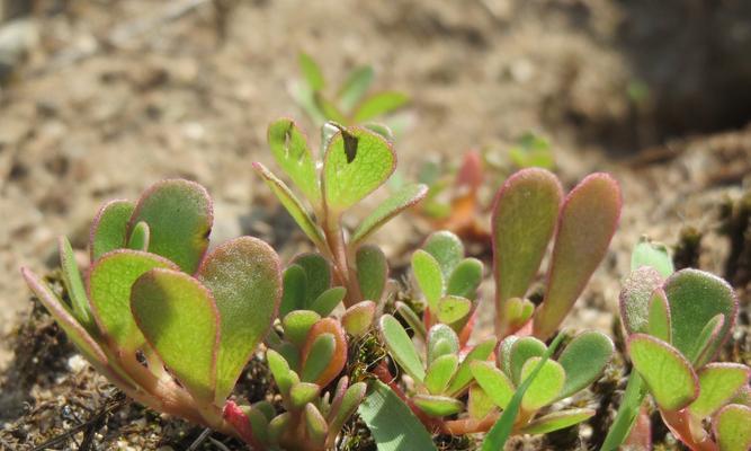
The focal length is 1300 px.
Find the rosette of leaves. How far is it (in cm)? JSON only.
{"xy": [167, 301], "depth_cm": 13.9}
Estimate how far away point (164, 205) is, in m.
0.15
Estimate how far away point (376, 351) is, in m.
0.16
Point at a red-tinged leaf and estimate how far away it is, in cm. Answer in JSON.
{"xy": [578, 247], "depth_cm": 16.7}
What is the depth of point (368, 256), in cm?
16.5
